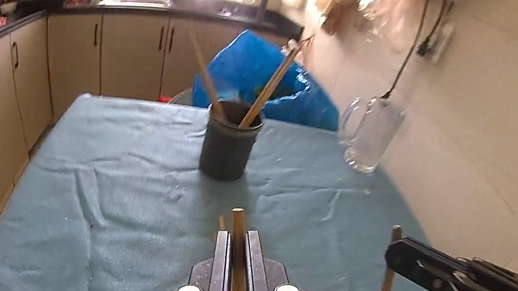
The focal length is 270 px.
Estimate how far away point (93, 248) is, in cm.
26.7
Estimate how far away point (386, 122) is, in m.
0.48
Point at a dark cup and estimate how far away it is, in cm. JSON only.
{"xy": [227, 146], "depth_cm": 37.1}
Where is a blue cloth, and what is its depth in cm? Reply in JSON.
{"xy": [110, 217], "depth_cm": 30.7}
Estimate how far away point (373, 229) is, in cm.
41.1
